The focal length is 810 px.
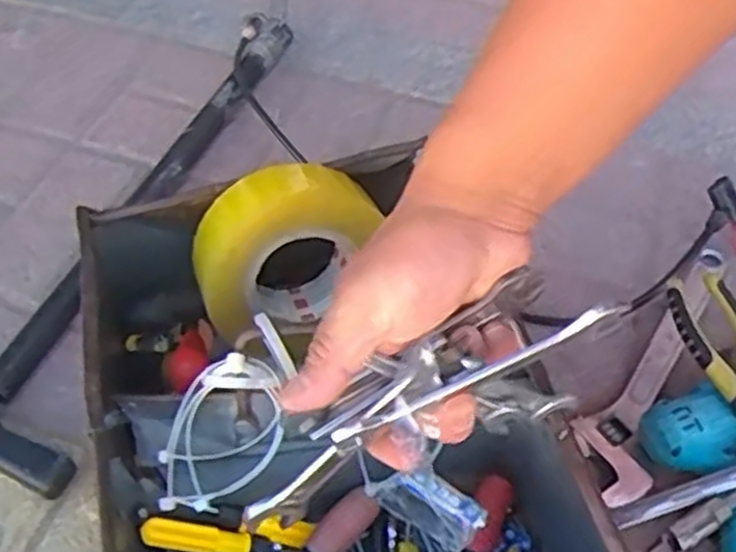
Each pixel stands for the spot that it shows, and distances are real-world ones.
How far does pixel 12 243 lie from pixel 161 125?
206 millimetres

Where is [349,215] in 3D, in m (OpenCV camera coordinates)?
(-0.013, -0.043, 0.574)

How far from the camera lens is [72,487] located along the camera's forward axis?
1.986 feet

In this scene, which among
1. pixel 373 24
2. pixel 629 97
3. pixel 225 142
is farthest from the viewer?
pixel 373 24

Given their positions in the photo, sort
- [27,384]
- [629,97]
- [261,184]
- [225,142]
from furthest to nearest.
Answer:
[225,142] → [27,384] → [261,184] → [629,97]

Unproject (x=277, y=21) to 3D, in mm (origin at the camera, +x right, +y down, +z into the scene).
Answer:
(-106, -298, 938)

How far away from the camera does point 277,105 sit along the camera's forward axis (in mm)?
887

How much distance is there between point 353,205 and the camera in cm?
57.6

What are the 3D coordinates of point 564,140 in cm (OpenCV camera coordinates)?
(8.7, -6.0, 36.0)

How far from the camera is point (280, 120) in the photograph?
87.8cm

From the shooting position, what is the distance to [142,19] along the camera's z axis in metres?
0.981

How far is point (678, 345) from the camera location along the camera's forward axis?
2.233 ft

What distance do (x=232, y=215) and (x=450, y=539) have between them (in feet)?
0.849

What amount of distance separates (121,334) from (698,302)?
0.499 meters

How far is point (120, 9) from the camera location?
0.993 m

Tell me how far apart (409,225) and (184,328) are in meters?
0.347

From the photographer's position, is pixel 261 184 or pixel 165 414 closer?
pixel 165 414

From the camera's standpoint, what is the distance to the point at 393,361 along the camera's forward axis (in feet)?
1.294

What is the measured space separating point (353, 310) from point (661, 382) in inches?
15.64

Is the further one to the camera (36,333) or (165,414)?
(36,333)

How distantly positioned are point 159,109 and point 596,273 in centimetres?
49.4

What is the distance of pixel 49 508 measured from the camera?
59.7cm

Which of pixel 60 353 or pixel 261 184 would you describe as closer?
pixel 261 184
